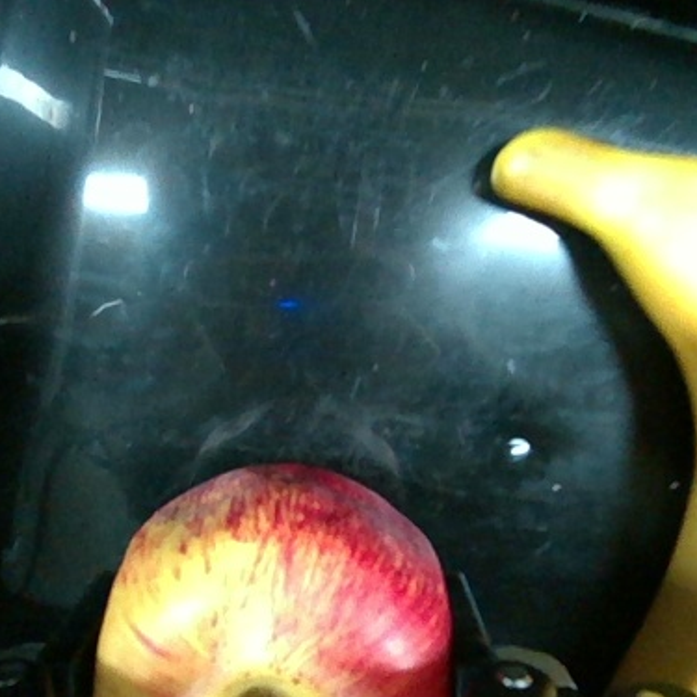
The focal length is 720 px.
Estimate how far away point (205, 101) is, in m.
0.17
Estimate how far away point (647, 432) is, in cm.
18.0
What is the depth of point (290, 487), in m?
0.13
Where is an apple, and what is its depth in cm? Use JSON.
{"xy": [276, 644], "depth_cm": 11.0}
